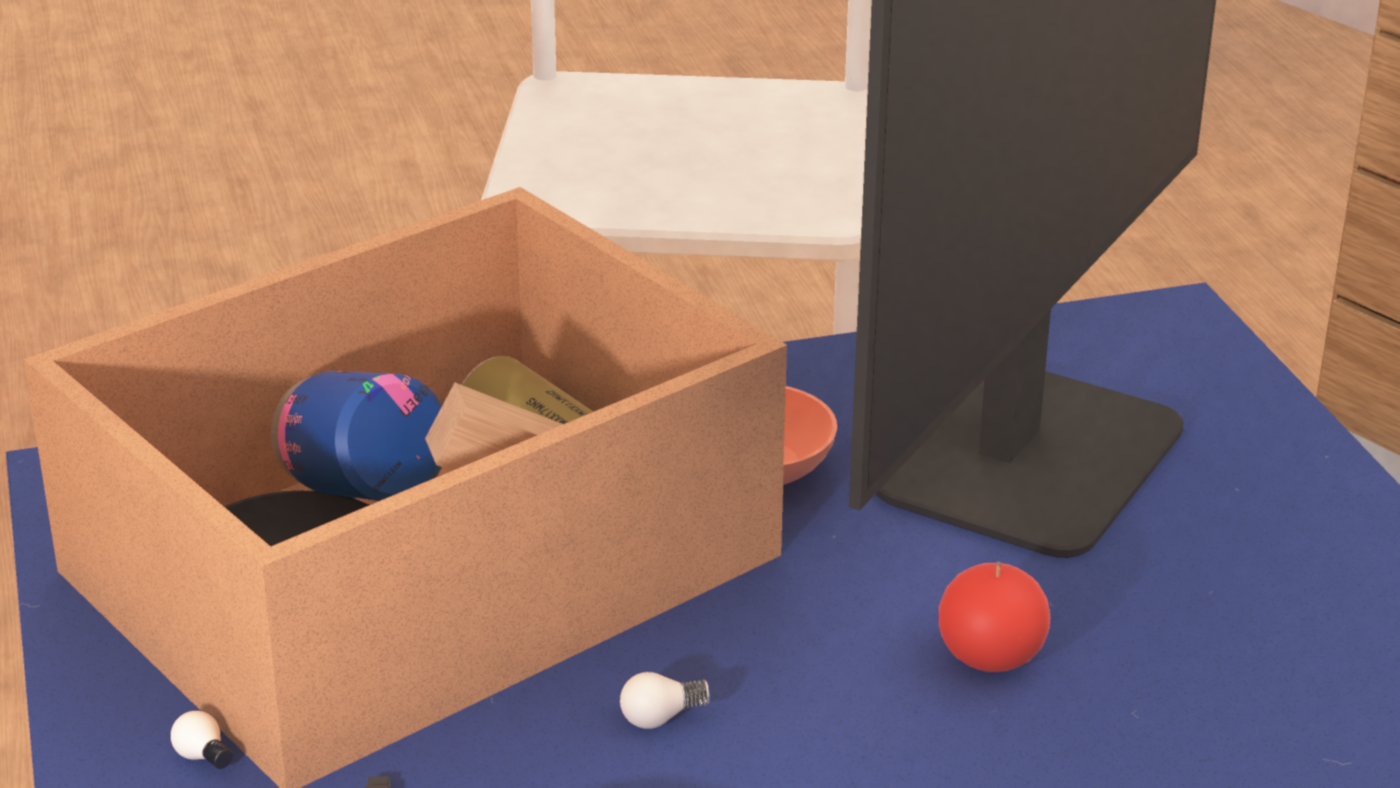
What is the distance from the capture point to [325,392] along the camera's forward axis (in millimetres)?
1642

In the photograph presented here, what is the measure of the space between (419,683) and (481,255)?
395mm

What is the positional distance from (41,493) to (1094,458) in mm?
767

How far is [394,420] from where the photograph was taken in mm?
1624

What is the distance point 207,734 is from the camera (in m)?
1.504

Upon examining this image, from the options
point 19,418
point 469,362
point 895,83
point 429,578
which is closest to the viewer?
point 895,83

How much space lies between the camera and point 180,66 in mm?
4135

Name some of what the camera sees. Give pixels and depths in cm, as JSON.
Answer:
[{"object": "monitor", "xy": [997, 239], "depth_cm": 161.5}]

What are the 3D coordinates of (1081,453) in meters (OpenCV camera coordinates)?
(0.281, 0.044, 1.807)

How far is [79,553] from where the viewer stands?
1.643m

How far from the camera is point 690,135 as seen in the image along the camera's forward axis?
284.9 cm

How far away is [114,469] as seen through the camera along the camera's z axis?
5.048 ft

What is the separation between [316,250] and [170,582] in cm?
208.7

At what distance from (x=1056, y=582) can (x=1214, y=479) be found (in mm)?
185

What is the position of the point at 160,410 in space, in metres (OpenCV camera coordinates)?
(-0.368, 0.011, 1.673)

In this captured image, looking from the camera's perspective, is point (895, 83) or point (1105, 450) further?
point (1105, 450)

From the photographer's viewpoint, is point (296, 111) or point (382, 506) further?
point (296, 111)

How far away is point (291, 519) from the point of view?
1.704m
